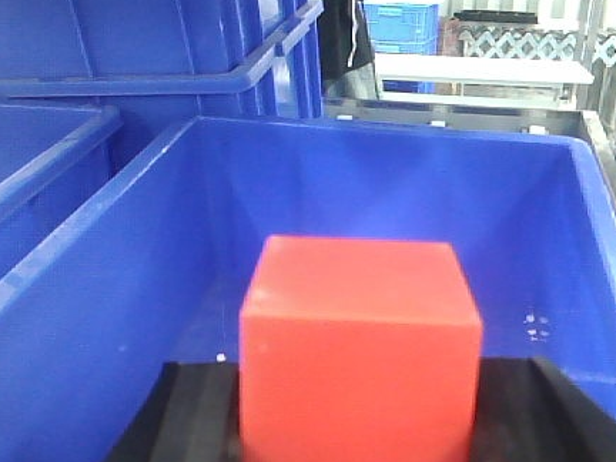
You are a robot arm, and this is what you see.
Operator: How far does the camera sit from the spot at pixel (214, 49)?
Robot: 62.6 cm
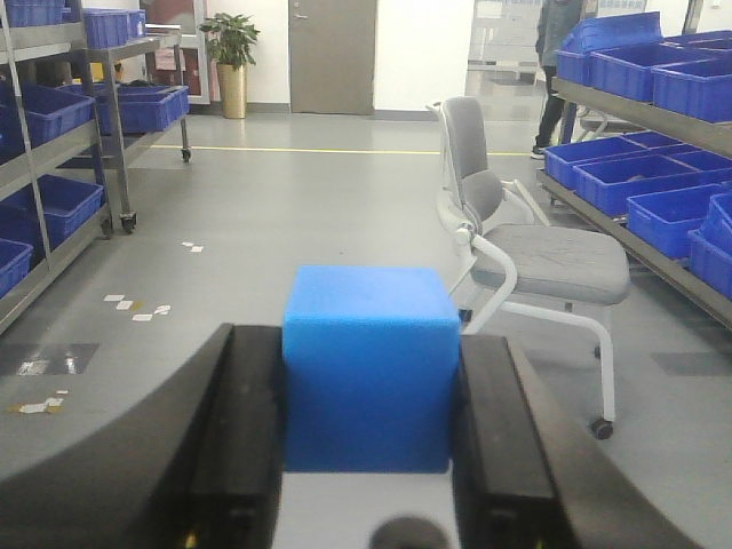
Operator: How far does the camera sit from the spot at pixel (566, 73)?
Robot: 289.6 cm
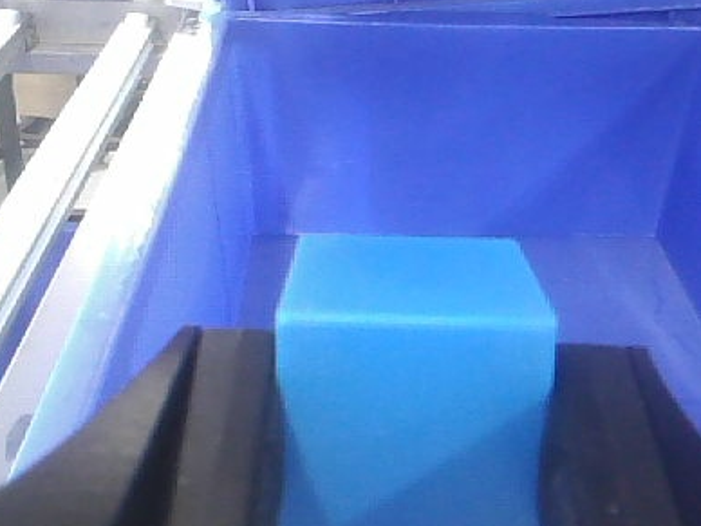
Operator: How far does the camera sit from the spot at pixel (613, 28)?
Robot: 58.5 cm
